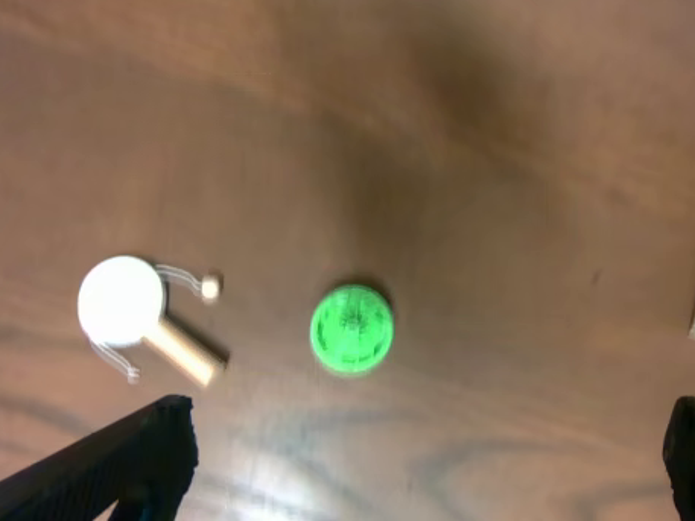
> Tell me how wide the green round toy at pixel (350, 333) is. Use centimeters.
I'd estimate 5.1cm.
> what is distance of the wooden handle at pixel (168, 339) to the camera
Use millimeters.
I'd say 304mm.
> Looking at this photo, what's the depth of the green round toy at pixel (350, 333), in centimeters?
I'd say 30.9cm.
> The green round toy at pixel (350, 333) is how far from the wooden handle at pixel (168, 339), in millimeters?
~113mm
